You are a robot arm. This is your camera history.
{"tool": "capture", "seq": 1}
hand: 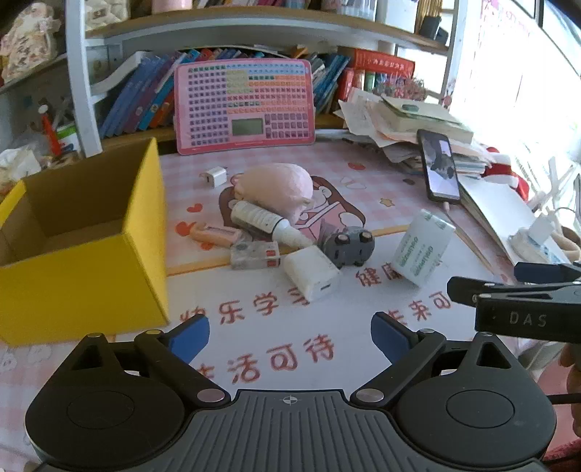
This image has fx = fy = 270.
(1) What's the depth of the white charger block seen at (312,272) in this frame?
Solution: Its depth is about 0.275 m.
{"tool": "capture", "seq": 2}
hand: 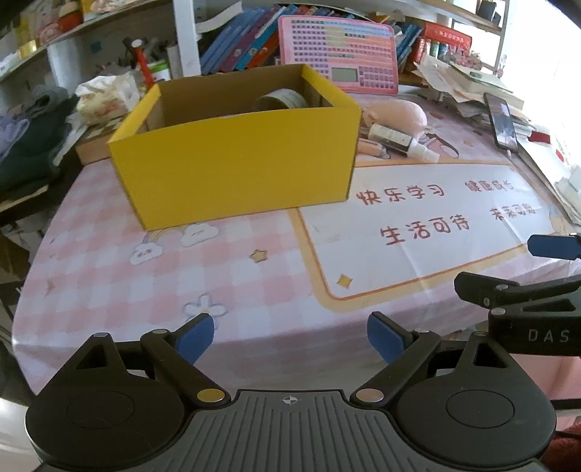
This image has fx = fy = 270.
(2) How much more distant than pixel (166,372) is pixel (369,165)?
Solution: About 0.297 m.
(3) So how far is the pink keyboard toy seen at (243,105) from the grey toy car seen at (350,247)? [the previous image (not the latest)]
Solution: Approximately 0.427 m.
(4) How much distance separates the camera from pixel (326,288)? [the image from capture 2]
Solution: Approximately 0.238 m.
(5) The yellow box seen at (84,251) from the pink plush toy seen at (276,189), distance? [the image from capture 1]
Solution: Approximately 0.234 m.
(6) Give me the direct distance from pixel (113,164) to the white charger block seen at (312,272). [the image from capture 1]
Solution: 0.303 m
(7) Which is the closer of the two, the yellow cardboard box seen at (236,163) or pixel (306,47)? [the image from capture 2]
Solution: That's the yellow cardboard box seen at (236,163).
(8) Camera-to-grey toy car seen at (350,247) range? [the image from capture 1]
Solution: It's about 0.300 m away.
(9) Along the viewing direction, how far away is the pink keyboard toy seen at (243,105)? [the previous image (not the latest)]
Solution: Maybe 0.531 m.
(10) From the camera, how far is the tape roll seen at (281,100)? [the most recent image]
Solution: 0.326 m from the camera.
